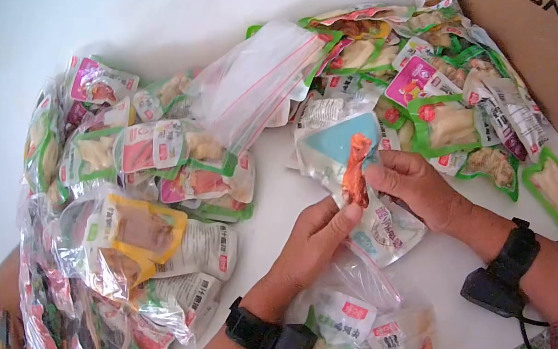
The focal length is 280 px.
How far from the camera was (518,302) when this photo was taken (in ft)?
0.598

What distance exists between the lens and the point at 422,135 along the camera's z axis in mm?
323

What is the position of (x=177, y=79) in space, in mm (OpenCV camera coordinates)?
(-186, -171, 462)

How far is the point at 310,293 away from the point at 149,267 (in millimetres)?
187

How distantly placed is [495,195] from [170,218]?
0.409m

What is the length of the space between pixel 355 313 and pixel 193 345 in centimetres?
22.5

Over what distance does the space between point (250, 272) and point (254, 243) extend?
0.041m

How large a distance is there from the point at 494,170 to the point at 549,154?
4.37 inches

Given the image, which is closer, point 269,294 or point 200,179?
point 269,294

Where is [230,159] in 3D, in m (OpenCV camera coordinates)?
(-0.068, -0.021, 0.396)

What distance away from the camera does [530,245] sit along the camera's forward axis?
181mm

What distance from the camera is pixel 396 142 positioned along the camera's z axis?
34.8 centimetres

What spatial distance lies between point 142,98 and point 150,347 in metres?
0.405

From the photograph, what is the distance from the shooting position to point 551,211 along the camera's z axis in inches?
8.69

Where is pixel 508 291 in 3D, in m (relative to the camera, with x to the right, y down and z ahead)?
(0.221, 0.111, 0.189)

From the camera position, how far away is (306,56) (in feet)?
1.278

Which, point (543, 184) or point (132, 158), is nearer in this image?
point (543, 184)

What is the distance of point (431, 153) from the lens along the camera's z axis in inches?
12.48

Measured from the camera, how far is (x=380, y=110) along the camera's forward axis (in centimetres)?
38.4

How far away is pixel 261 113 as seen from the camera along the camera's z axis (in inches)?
15.52

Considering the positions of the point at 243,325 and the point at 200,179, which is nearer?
the point at 243,325
